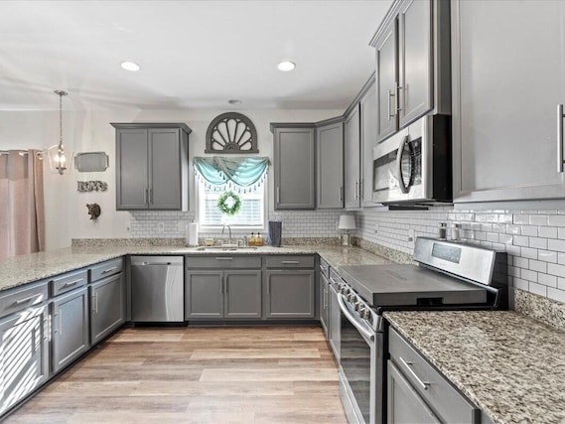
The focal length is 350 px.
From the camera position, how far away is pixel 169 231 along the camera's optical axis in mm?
4519

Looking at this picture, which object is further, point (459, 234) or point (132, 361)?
point (132, 361)

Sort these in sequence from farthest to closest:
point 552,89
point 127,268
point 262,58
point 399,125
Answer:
point 127,268, point 262,58, point 399,125, point 552,89

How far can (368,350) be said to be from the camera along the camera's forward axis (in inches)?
64.3

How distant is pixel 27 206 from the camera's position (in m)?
4.31

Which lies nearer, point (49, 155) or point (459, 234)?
point (459, 234)

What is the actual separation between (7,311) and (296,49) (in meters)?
2.83

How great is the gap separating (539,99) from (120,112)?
4.65 metres

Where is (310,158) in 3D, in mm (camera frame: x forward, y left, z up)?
(4255, -336, 654)

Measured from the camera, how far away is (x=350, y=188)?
379 cm

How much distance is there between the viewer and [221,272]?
3955 mm

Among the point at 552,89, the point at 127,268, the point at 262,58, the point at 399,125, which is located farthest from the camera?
the point at 127,268

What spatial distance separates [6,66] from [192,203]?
7.60 ft

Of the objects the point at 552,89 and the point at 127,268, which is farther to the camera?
the point at 127,268

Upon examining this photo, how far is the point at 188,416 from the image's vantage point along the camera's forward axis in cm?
225

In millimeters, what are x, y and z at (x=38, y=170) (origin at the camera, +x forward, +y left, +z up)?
(4367, 3134, 535)

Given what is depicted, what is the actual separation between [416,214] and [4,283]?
2.94 m

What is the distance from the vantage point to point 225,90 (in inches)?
152

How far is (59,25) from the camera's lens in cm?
247

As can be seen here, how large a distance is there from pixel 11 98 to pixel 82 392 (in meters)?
3.52

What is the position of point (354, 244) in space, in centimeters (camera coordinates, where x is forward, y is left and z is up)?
(449, -92, -42)

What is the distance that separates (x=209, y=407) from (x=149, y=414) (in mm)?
387

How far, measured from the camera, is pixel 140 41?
2.71m
